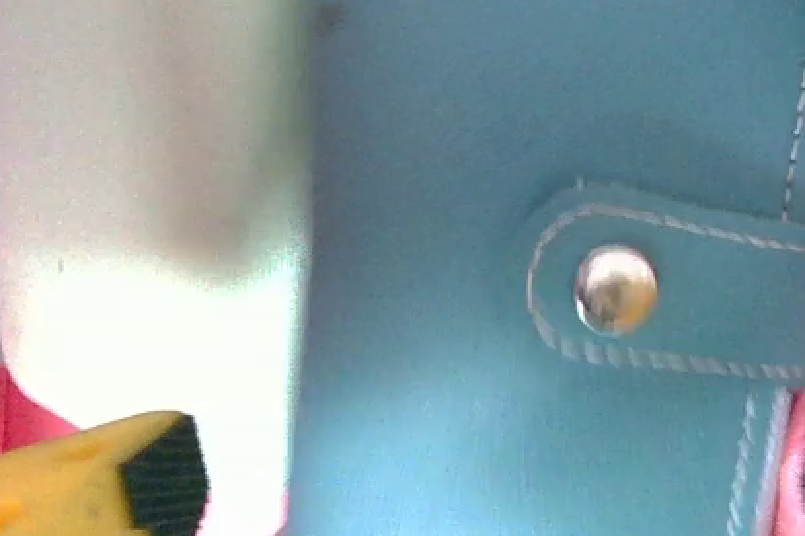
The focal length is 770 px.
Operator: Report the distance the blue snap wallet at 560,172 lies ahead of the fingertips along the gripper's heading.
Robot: 0.018 meters.
